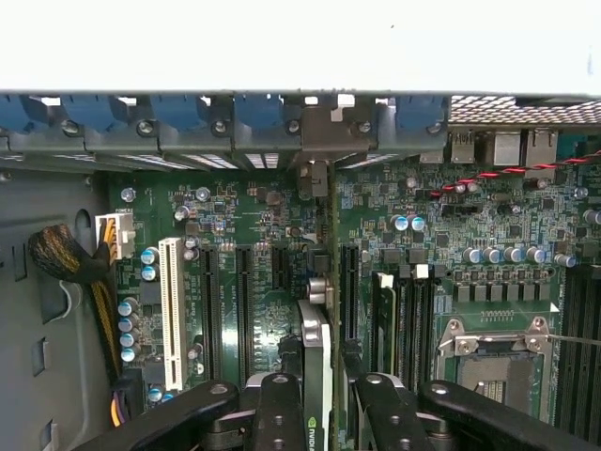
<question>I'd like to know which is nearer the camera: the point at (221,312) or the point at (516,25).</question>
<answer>The point at (516,25) is closest.</answer>
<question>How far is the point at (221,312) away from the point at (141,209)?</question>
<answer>Somewhere around 7.5 cm.</answer>
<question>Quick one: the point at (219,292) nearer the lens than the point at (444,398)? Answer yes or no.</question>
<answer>no</answer>
